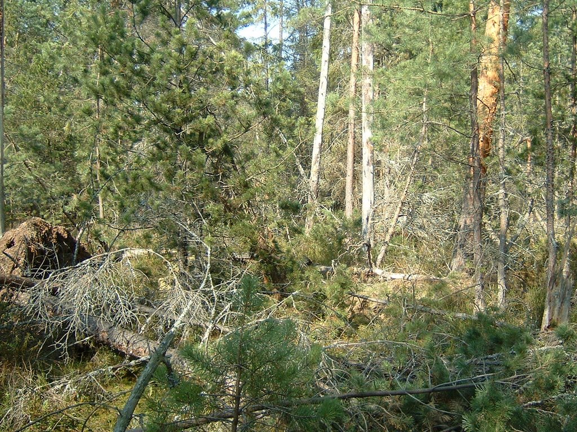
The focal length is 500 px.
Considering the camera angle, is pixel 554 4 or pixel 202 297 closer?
pixel 202 297

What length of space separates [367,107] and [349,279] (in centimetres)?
355

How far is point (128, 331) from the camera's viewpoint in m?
5.33

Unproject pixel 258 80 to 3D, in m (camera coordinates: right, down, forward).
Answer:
(-0.39, -1.80, 6.66)

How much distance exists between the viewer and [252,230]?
6.76m

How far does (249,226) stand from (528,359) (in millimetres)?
3787

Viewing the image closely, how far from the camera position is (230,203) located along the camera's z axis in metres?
6.93

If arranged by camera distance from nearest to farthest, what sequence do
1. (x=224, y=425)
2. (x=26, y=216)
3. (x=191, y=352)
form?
1. (x=191, y=352)
2. (x=224, y=425)
3. (x=26, y=216)

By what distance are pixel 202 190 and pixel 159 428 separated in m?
4.11

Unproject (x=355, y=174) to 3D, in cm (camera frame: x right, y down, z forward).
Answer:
(222, -140, 1678)

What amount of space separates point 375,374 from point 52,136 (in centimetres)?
912

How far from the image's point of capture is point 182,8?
720cm

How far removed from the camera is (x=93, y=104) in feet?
28.8

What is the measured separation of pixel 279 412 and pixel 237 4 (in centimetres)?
659

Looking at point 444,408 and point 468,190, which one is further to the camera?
point 468,190

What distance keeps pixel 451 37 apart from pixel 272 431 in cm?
620

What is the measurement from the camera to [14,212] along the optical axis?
1172cm

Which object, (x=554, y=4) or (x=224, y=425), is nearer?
(x=224, y=425)

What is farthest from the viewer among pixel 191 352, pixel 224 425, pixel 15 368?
pixel 15 368

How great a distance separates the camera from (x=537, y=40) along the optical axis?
7219 millimetres

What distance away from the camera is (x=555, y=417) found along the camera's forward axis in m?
3.31

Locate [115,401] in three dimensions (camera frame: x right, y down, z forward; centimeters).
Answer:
(-167, 180, 486)

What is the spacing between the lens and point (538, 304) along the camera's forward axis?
650 cm
